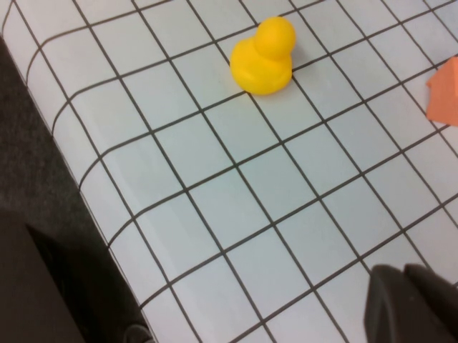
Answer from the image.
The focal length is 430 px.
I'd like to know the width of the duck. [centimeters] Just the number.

4.4

